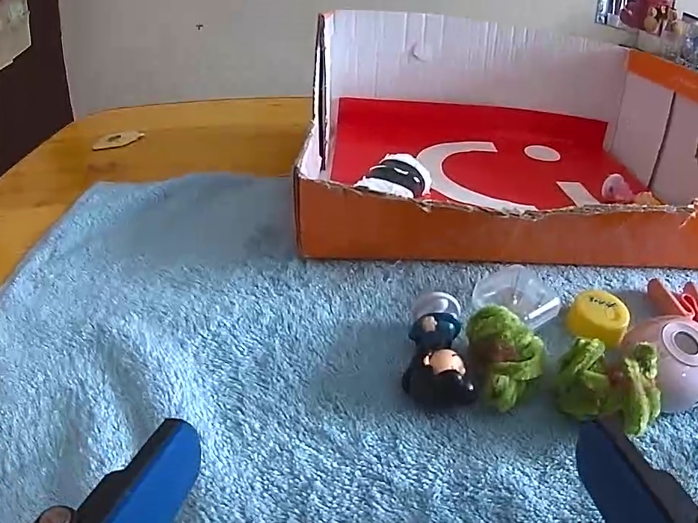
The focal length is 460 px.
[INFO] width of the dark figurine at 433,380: 26 mm
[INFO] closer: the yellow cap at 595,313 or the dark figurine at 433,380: the dark figurine
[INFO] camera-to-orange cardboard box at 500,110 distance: 383 mm
